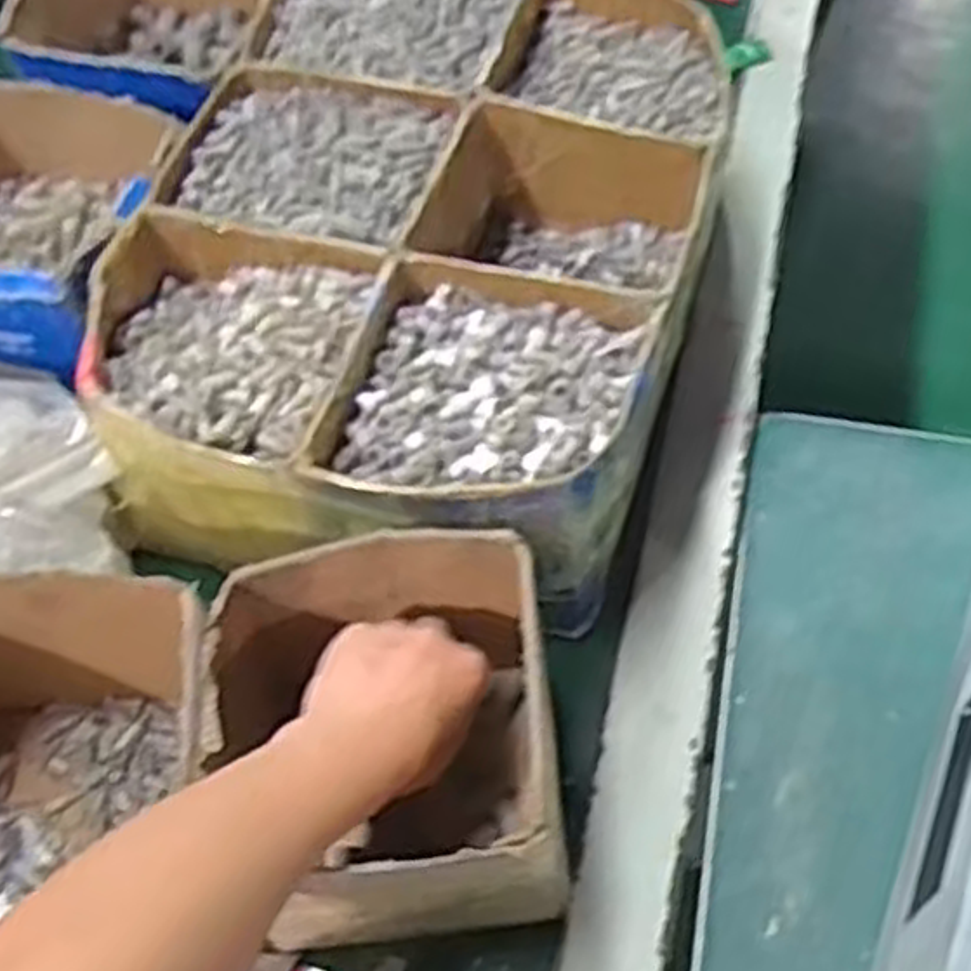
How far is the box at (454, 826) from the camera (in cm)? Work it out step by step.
Opposite edges: (382, 532), (382, 944)
Physical span ~ 17.8 cm
Span in the image = 944 - 532 = 412 px
Focal length ~ 1200 px
Depth = focal length * physical span / span in the image = 1200 * 17.8 / 412 = 51.8 cm
